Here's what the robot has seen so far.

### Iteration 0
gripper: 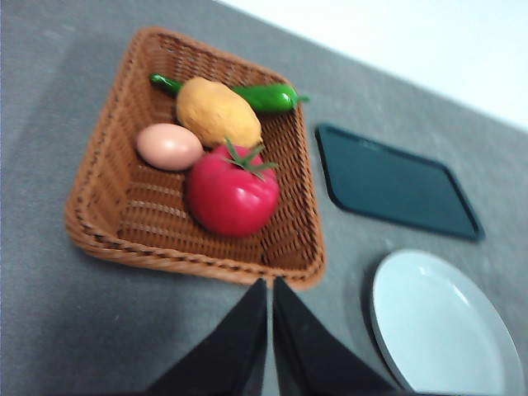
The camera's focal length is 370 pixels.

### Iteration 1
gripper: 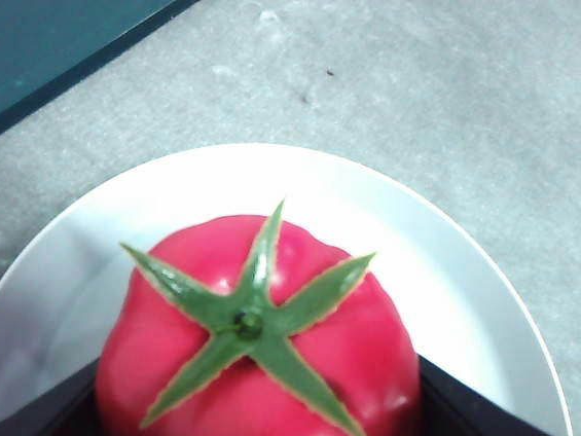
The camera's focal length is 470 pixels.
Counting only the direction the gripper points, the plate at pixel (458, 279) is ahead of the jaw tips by 0.06 m.
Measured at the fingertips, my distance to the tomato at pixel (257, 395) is 0.03 m.
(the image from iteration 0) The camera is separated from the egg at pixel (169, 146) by 0.34 m.
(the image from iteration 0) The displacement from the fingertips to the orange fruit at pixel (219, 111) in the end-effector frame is 0.05 m left, 0.02 m up and 0.27 m forward.
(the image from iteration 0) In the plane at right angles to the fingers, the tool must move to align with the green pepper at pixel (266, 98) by 0.01 m left and 0.03 m up.
